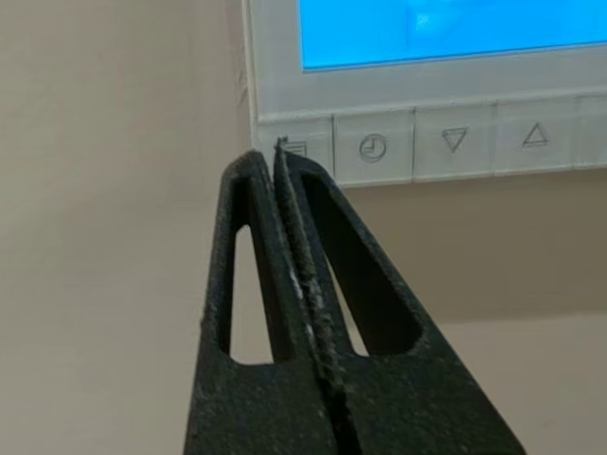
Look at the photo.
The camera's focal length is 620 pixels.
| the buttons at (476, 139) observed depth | 5.0 inches |
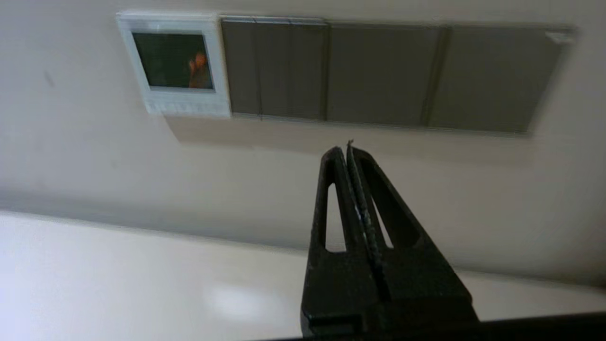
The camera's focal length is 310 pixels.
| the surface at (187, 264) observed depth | 14.7 inches |
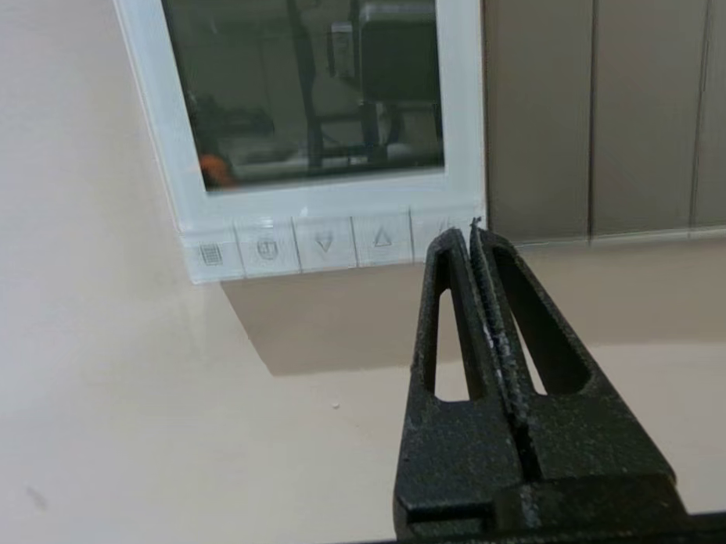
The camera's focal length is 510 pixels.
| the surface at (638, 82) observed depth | 4.7 inches |
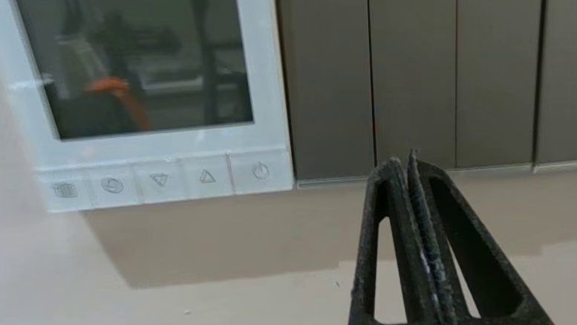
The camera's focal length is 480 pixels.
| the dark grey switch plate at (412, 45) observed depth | 5.9 inches |
